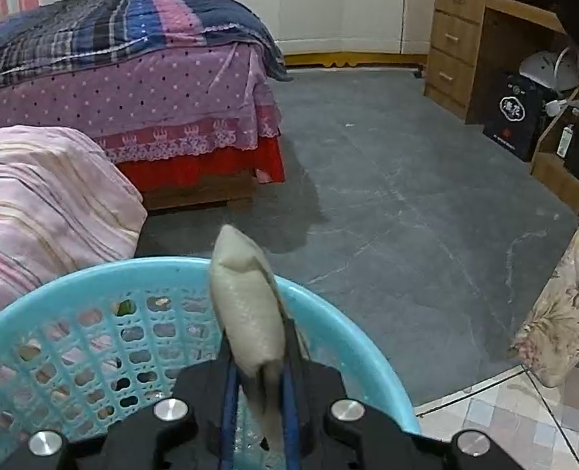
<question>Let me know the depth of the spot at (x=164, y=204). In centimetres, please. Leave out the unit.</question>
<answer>105.5</answer>
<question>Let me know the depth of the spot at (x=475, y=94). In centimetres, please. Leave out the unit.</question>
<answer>164.3</answer>
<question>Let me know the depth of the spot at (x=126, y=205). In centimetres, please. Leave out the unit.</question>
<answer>53.2</answer>
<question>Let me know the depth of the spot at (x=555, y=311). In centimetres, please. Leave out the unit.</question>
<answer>59.2</answer>
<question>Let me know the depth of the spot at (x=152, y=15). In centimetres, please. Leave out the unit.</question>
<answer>89.0</answer>
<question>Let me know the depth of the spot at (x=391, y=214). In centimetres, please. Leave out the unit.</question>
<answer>115.8</answer>
